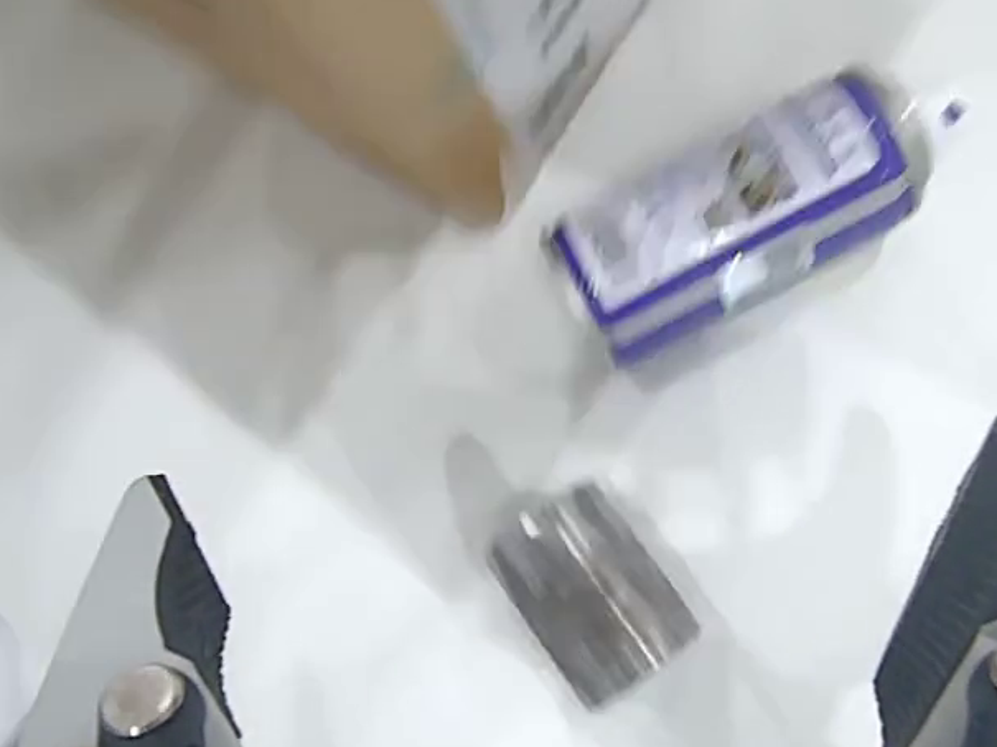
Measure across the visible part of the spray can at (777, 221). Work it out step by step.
Physical size ≈ 4.2 cm
Edges: (731, 134), (806, 275)
Size in the image = √((806 − 731)² + (275 − 134)²) = 160 px
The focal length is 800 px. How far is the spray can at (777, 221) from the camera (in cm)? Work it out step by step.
Depth = focal length × physical size / size in the image = 800 × 4.2 / 160 = 21.0 cm
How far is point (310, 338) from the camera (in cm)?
26.4
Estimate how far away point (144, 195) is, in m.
0.284
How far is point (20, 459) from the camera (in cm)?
27.9
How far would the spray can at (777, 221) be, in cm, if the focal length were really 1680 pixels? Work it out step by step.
Depth = focal length × physical size / size in the image = 1680 × 4.2 / 160 = 44.1 cm
